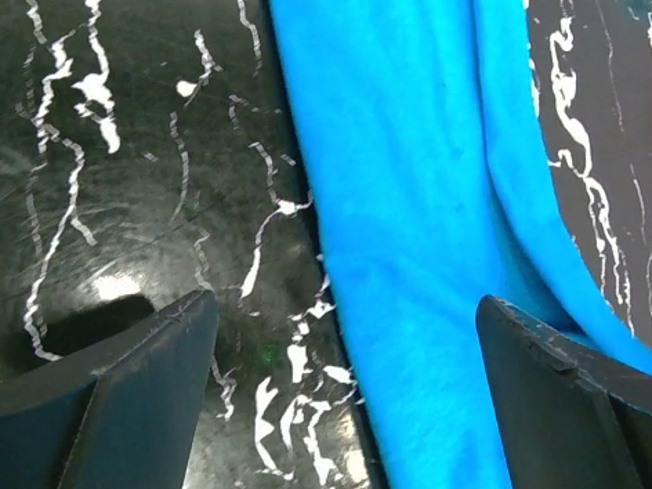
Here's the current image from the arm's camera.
[request] Where does the blue cloth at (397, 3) sit, left or right, with respect to the gripper? Answer in a sentence.
[reply] Horizontally, the blue cloth is offset from the gripper to the right.
[request] What's the remaining forward stroke to the blue cloth? Answer in a sentence.
[reply] Only counting the approach direction, the blue cloth is forward of the fingertip plane by 0.159 m.
